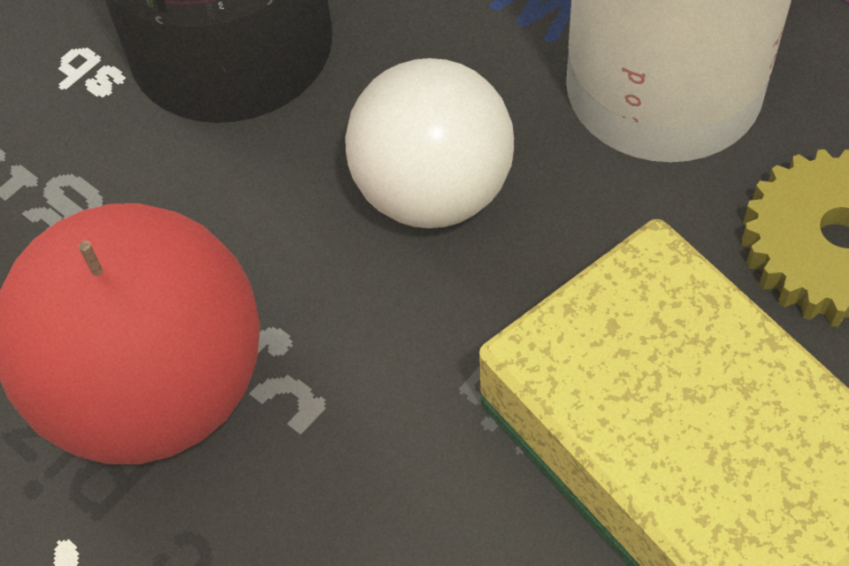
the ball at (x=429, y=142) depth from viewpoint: 0.316 m
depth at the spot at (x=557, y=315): 0.302 m
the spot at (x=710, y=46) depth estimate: 0.317 m
